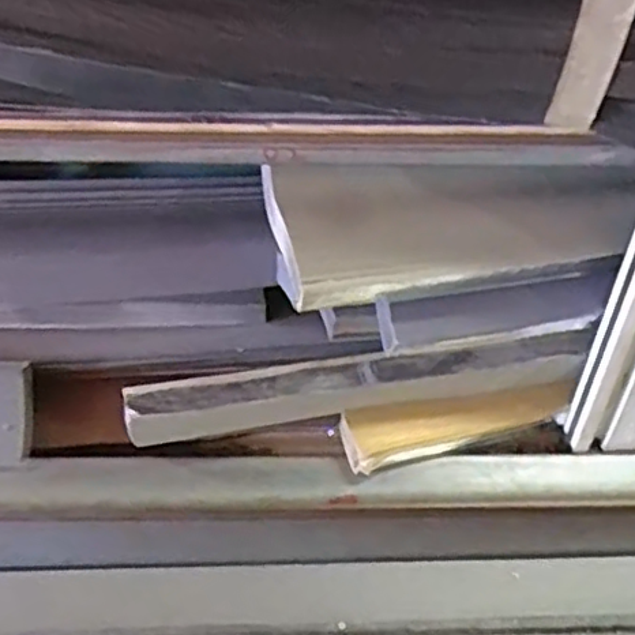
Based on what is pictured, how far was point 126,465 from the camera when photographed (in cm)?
48.4

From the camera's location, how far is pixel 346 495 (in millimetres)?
480

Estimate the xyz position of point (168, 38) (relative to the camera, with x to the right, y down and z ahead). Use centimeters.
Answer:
(-6.5, -12.1, 34.5)

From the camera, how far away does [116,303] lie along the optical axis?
0.491m

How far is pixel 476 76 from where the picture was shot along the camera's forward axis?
0.357 meters

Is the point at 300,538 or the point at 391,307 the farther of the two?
the point at 300,538

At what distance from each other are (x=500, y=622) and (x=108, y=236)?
329 mm

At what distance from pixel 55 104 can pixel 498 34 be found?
210 mm

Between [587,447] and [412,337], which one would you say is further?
[587,447]

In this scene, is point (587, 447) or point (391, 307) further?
point (587, 447)

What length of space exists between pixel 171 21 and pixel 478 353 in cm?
25.8

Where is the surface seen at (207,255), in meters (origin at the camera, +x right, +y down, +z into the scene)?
(-0.066, -0.037, 0.482)

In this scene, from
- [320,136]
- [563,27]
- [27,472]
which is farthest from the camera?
[27,472]

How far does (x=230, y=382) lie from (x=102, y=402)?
0.094 metres

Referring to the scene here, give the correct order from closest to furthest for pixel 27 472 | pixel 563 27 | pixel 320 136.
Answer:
pixel 563 27
pixel 320 136
pixel 27 472

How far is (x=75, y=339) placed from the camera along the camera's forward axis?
49.8 cm

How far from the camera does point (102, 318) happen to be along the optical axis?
1.624 ft

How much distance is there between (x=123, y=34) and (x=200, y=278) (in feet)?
0.578

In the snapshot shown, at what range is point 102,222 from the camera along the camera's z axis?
0.458 m

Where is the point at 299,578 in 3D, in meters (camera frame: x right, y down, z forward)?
(-0.011, 0.162, 0.503)

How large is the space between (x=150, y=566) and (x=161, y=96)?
287mm

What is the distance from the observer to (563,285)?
45.2 centimetres

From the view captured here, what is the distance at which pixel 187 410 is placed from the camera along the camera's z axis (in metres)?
0.451
